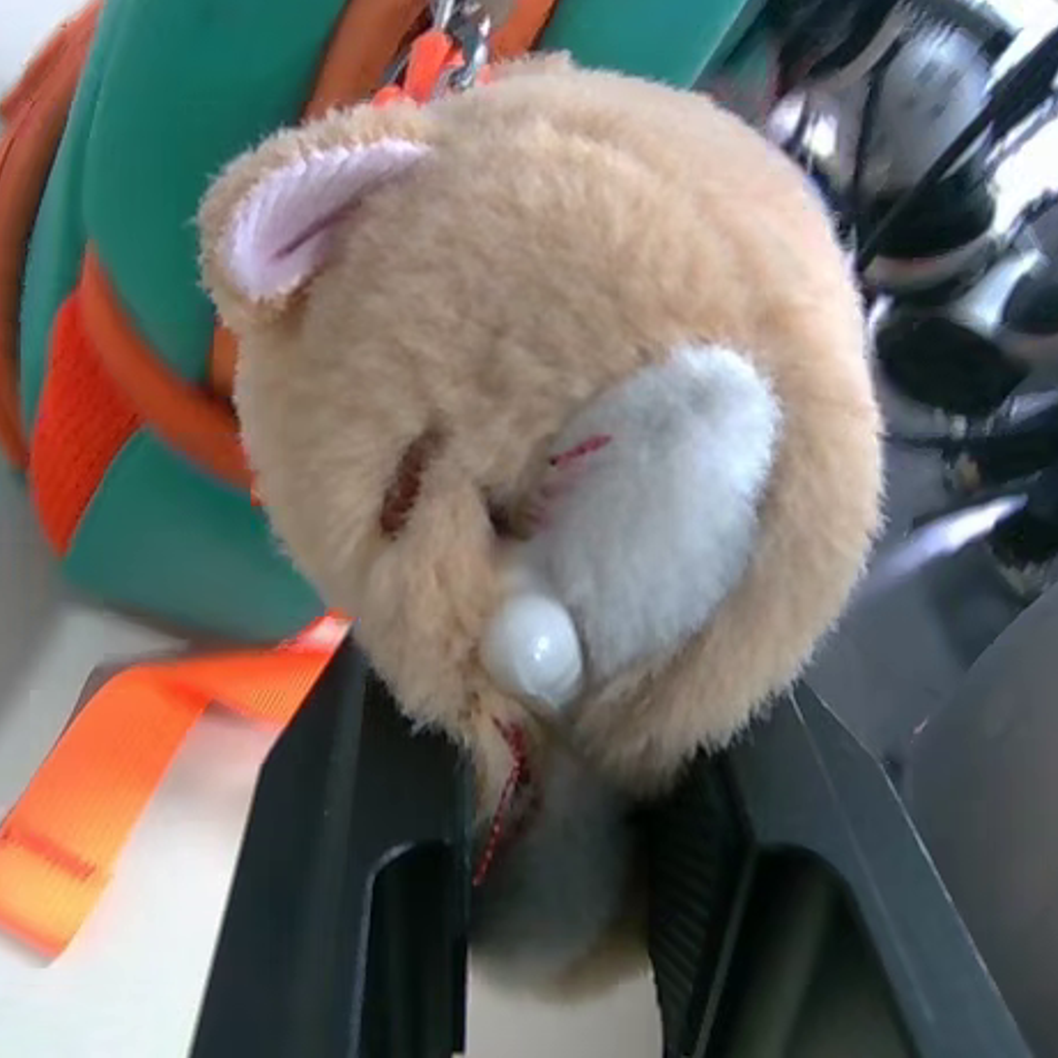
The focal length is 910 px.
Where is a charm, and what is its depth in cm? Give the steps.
Position in the image: (541, 412)
Edge pixels: (336, 609), (868, 346)
Size in the image = √((868 − 336)² + (609 − 346)²) = 593 px
Real size ≈ 4.3 cm
Distance = focal length × real size / size in the image = 910 × 4.3 / 593 = 6.6 cm
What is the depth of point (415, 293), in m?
0.066
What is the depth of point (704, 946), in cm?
6.4
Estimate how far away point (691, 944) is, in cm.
6.6
